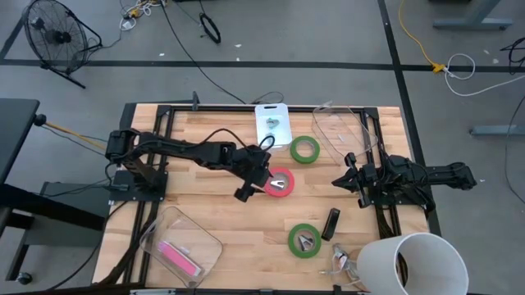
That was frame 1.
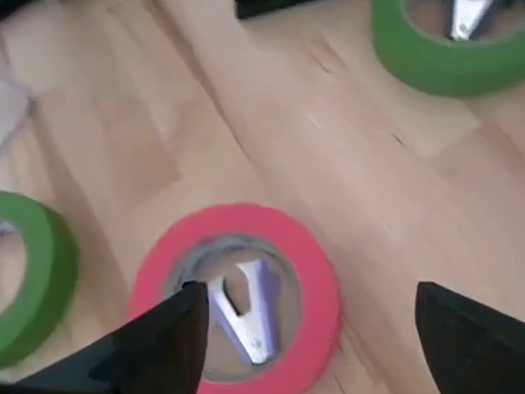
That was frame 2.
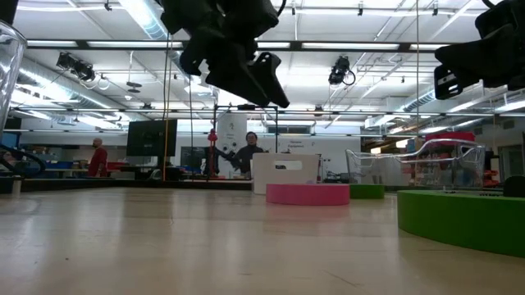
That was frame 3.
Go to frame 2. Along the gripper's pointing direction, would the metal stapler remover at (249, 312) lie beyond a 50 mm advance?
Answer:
Yes.
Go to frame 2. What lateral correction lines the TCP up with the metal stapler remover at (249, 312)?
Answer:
Left 28 mm.
